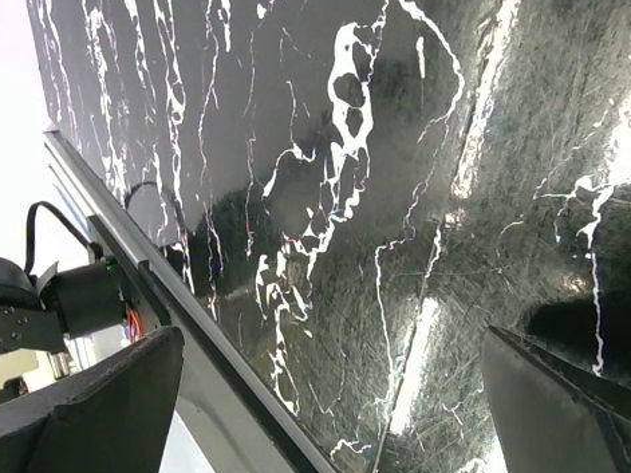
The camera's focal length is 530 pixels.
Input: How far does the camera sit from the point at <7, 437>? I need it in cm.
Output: About 7.4 centimeters.
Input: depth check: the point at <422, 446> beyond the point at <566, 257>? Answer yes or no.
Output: Yes
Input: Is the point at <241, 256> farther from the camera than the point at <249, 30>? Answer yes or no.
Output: Yes
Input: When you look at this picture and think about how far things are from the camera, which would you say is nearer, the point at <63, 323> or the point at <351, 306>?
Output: The point at <351, 306>.
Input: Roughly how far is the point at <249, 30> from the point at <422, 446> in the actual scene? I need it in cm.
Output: Around 18.5 centimeters, point to point.
